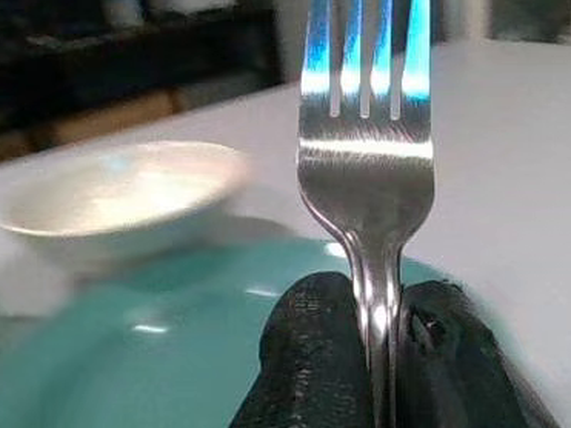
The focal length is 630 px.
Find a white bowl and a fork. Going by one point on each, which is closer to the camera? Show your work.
White bowl: pixel (110, 208), depth ≈ 44.5 cm
Fork: pixel (367, 147), depth ≈ 11.5 cm
Depths: 11.5 < 44.5
Closer to the camera: fork
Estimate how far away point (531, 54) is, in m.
0.870
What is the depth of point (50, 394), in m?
0.292
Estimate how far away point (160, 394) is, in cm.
29.4
